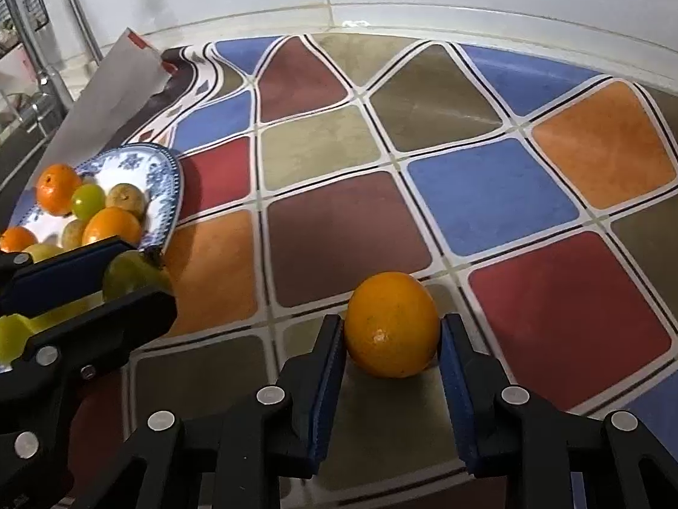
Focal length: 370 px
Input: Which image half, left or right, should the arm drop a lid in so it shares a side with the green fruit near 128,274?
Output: left
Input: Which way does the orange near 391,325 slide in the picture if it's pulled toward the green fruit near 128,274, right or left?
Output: left
